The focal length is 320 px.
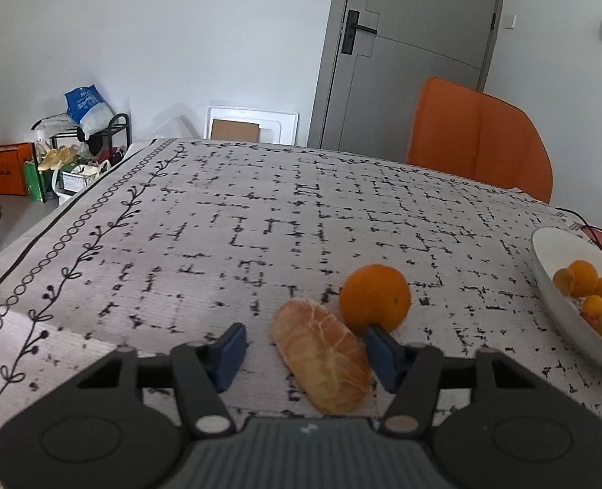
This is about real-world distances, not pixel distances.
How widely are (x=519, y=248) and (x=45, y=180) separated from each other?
2.247 meters

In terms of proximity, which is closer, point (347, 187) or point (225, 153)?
point (347, 187)

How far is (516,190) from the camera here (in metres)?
0.515

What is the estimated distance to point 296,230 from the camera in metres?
0.262

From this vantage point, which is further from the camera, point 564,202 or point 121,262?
point 564,202

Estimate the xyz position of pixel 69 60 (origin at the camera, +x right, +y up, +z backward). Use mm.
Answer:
(-1372, 1096, -1287)

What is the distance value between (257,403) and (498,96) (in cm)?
175.9

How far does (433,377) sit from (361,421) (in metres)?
0.030

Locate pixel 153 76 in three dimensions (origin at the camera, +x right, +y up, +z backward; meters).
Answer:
(-0.792, 0.903, -1.423)

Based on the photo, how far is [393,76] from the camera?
4.726ft

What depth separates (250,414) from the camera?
5.24 inches

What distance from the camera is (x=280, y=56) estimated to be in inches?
55.07

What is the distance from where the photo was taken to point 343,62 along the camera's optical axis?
4.621 ft

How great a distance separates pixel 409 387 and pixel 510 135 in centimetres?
87.9

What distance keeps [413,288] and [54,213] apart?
327mm

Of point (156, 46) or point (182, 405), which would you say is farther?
point (156, 46)

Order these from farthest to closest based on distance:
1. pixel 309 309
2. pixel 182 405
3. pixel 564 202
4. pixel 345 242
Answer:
1. pixel 564 202
2. pixel 345 242
3. pixel 309 309
4. pixel 182 405

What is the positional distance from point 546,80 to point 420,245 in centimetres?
134.0

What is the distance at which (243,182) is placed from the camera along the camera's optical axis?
1.067 ft

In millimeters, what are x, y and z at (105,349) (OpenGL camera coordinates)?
(-104, -55, -142)

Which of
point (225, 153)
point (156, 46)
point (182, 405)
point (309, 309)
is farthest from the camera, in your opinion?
point (156, 46)

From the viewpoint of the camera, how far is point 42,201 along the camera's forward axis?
1.560 meters

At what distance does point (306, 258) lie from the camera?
22.9cm
